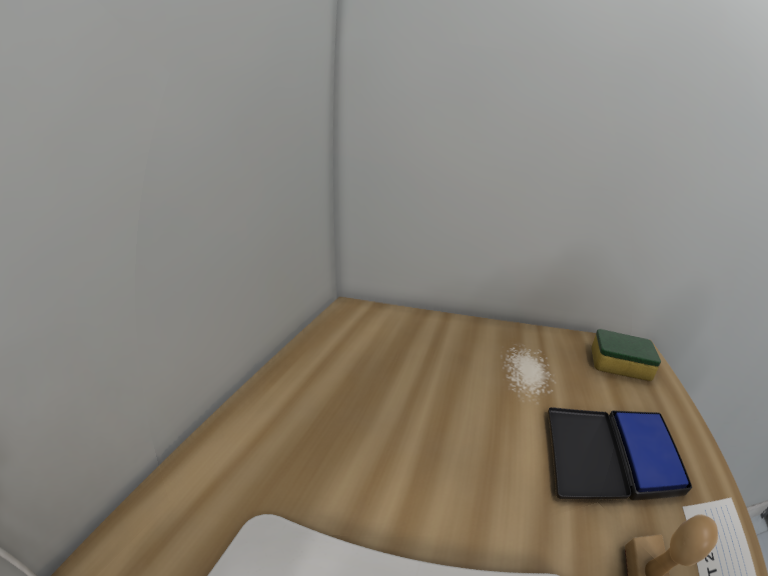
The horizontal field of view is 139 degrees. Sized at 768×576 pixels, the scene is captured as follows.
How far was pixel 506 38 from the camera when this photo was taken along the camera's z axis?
0.33 metres

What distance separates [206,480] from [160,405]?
0.08 metres

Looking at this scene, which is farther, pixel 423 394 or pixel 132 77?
pixel 423 394

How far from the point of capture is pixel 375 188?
0.47 m

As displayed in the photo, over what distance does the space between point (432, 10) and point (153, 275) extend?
0.49 m

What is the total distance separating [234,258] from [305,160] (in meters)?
0.18

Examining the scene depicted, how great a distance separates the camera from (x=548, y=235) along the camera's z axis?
41.7 centimetres

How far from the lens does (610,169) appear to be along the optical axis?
0.35 metres

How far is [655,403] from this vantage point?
266 millimetres

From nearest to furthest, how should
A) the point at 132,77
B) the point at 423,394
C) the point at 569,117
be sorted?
1. the point at 132,77
2. the point at 423,394
3. the point at 569,117

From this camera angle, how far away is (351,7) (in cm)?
36.7

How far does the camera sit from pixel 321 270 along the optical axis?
1.637ft

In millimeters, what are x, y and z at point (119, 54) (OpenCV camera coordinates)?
(-190, -167, 124)

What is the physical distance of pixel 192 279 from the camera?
9.94 inches

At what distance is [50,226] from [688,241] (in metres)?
0.73

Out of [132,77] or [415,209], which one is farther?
[415,209]

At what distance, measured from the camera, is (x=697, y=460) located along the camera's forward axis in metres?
0.17

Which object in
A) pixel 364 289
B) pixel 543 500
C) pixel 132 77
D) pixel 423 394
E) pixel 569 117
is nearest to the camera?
pixel 132 77

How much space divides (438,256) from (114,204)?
42.3cm

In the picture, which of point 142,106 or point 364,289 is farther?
point 364,289

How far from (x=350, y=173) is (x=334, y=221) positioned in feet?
0.28

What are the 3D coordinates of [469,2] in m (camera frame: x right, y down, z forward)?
(0.125, -0.418, 0.318)

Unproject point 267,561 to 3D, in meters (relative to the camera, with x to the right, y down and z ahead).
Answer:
(-0.071, 0.168, 0.134)
